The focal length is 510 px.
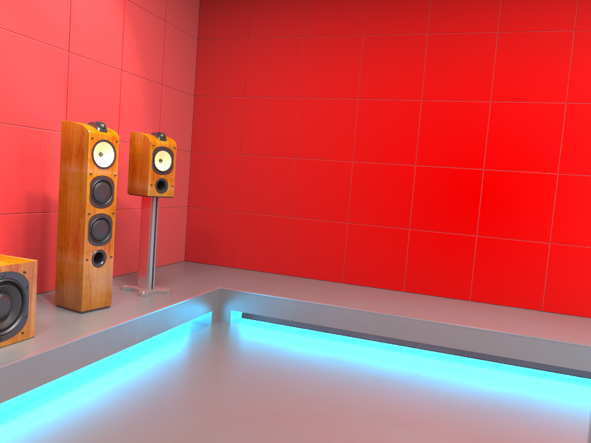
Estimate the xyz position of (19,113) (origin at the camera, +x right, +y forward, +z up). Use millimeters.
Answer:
(-1557, 2885, 607)

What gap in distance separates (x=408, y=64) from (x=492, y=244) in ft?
4.98

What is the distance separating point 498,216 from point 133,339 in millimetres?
2681

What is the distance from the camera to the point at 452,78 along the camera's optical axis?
3853 millimetres

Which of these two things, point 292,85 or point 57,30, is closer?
point 57,30

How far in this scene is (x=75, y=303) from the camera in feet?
9.21

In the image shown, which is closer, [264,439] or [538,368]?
[264,439]

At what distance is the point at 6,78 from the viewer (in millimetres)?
2785

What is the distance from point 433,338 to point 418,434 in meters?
1.05

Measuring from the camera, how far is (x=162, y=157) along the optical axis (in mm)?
3316

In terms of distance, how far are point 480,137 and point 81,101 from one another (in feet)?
9.23

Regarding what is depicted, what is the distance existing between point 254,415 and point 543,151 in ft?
9.06

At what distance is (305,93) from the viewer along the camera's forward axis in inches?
167

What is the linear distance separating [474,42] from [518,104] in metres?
0.56

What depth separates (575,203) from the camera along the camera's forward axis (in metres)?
3.62

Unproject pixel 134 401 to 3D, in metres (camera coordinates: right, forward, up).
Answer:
(-0.74, 2.34, -0.82)

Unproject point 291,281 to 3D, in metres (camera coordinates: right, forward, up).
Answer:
(-0.04, 4.14, -0.48)

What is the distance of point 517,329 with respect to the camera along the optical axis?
3155 millimetres

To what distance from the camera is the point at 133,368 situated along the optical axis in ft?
8.93

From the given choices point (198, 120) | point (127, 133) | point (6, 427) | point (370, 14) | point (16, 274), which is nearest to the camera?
point (6, 427)

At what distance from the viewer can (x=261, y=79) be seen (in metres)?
4.37

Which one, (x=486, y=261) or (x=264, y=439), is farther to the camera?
(x=486, y=261)

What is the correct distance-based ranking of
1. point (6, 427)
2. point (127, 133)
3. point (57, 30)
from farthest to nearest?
1. point (127, 133)
2. point (57, 30)
3. point (6, 427)
